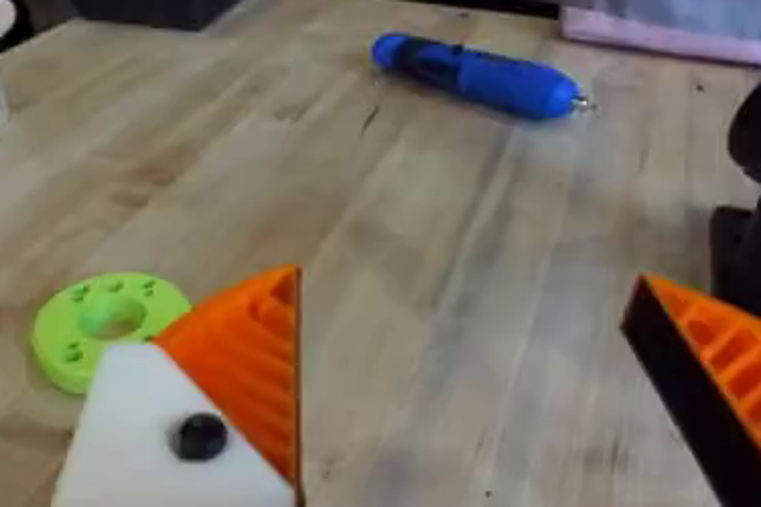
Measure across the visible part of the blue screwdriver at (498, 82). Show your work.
Real size ≈ 21.3 cm
Opposite edges: (369, 51), (588, 105)
Apparent size = √((588 - 369)² + (105 - 51)²) = 226 px
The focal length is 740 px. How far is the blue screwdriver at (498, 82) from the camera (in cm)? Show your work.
Distance = focal length · real size / apparent size = 740 · 21.3 / 226 = 69.7 cm
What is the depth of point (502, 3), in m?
1.770
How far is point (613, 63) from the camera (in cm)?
76.5
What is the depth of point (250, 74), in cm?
74.5
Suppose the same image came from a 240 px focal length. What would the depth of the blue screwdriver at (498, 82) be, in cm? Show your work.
Distance = focal length · real size / apparent size = 240 · 21.3 / 226 = 22.6 cm
